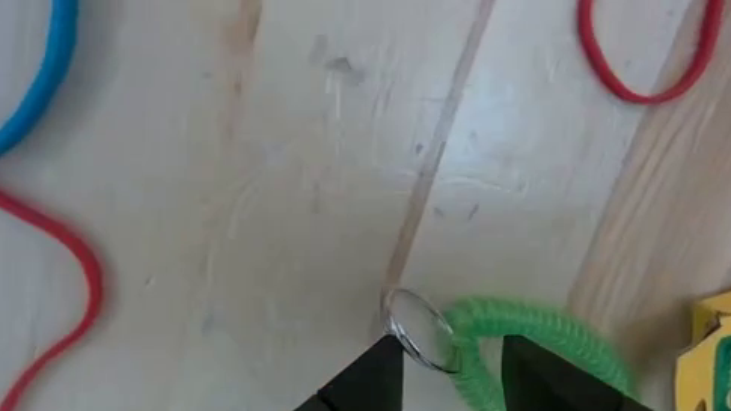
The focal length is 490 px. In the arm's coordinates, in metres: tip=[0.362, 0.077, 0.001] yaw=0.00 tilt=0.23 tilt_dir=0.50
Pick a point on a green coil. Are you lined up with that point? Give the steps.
Green coil: pixel (483, 318)
Where the gripper would land: (441, 333)
Offset right in the image ≈ 0.010 m
Offset up in the image ≈ 0.004 m
Image right, in the arm's axes = (cos(yaw), sin(yaw)) = (cos(0.00), sin(0.00)) = (1.000, 0.000)
Image up, in the arm's axes = (-sin(yaw), cos(yaw)) = (0.000, 1.000)
Move = offset right × image right + offset up × image up = 0.010 × (1.000, 0.000) + 0.004 × (0.000, 1.000) = (0.010, 0.004) m
New position = tip + move = (0.362, 0.077) + (0.010, 0.004) = (0.372, 0.081) m
Length of the move = √(0.010² + 0.004²) = 0.011 m
Lined up (within 0.02 m)? 0.011 < 0.02, so yes
